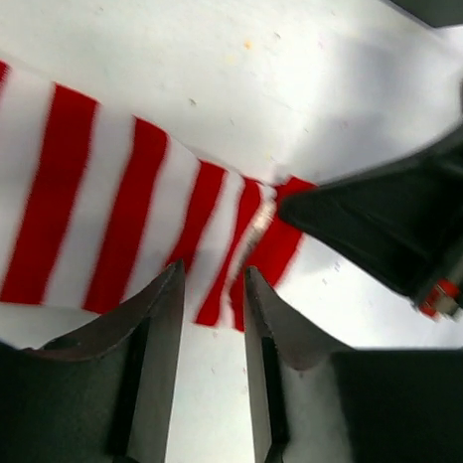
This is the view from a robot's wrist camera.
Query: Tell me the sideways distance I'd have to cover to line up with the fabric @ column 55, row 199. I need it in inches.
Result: 2.4 inches to the left
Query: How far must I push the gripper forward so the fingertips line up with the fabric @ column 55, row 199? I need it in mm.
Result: 20 millimeters
